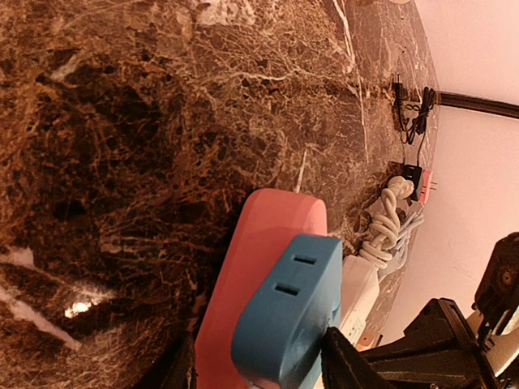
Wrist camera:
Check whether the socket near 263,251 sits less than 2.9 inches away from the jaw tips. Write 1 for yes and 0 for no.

1

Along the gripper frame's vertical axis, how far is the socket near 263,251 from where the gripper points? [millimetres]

up 25 millimetres

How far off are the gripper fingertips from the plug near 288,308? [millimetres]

33 millimetres

